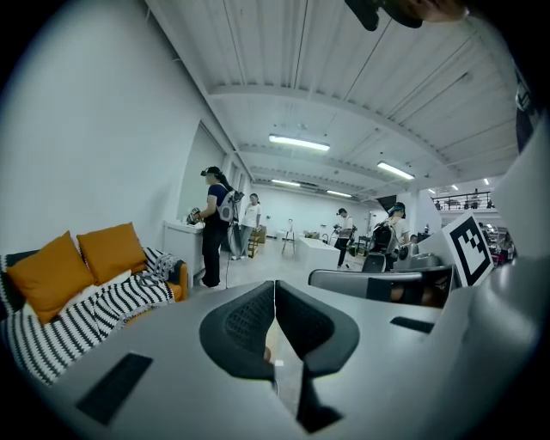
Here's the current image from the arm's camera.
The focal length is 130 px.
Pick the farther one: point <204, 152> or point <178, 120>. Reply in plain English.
Point <204, 152> is farther.

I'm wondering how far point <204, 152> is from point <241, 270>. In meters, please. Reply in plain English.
I'd say 2.59 metres.

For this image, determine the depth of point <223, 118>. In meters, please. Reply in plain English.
Approximately 2.14 metres.

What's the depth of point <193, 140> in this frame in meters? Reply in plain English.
Depth: 1.96 metres.

